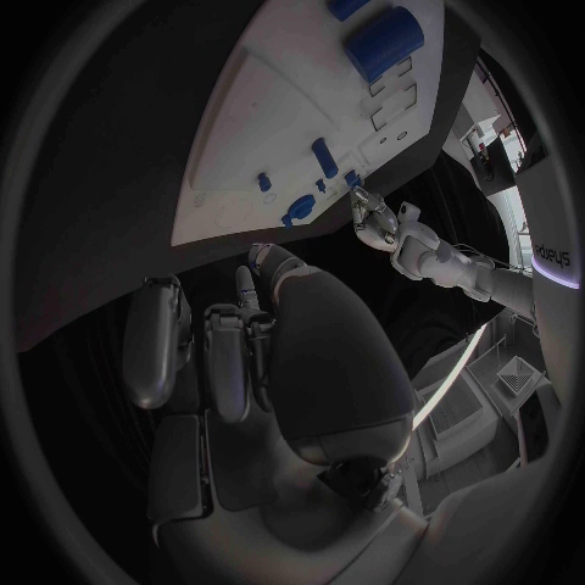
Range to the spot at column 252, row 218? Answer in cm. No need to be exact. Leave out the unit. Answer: 27
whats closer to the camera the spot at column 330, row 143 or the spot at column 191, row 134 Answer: spot at column 191, row 134
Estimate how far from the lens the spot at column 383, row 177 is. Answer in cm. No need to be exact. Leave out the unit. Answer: 39
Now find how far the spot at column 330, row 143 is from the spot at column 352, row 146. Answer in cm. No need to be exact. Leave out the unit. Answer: 7
